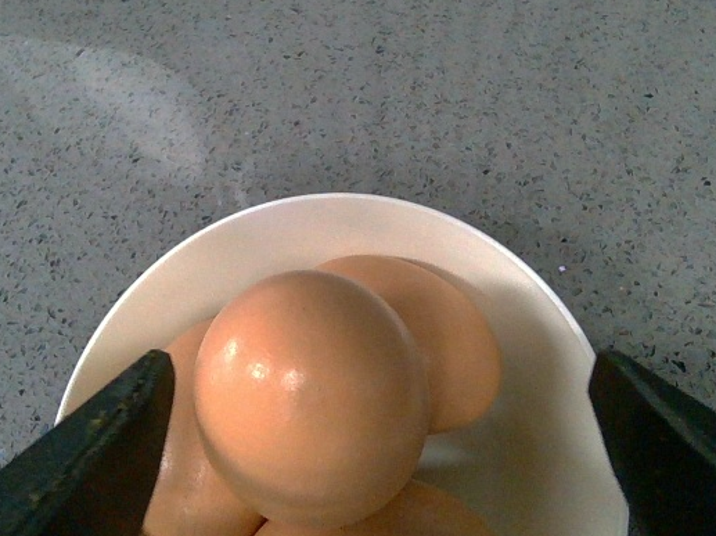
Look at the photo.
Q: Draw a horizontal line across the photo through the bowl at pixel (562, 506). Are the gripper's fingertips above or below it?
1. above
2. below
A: 1. above
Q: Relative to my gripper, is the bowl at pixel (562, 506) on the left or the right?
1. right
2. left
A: 1. right
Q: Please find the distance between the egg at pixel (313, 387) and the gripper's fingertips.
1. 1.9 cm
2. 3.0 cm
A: 1. 1.9 cm
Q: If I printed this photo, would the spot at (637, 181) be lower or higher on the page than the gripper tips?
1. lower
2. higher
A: 2. higher
